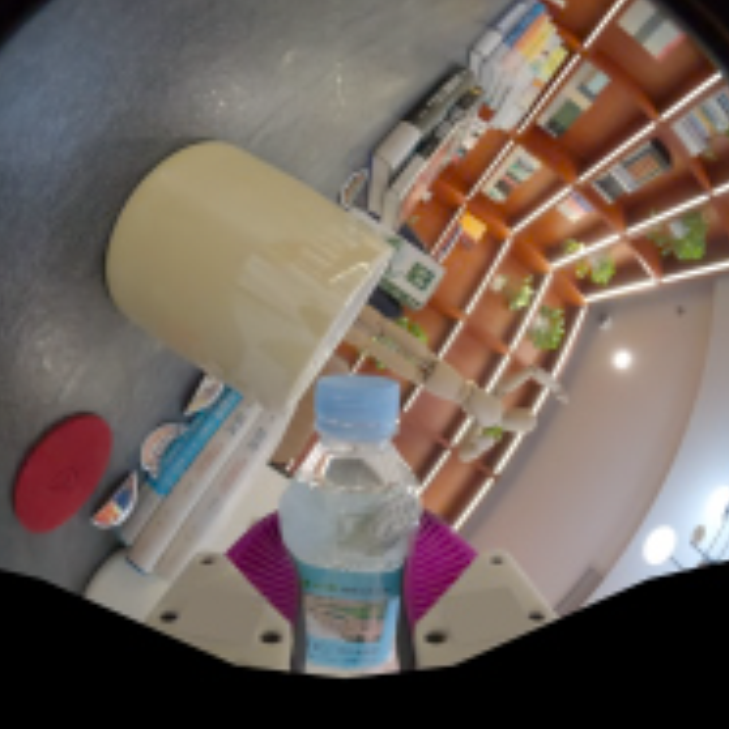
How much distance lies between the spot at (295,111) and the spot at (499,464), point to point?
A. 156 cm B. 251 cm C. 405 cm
B.
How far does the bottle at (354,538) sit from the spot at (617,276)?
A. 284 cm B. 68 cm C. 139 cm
A.
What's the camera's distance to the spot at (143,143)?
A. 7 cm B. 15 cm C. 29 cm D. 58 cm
A.
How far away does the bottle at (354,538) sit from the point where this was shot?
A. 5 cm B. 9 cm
B.
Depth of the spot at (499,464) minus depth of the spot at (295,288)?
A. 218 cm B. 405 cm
A.
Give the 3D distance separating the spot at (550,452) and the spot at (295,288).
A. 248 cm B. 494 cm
A.
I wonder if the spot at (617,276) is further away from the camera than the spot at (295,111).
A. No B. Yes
B.
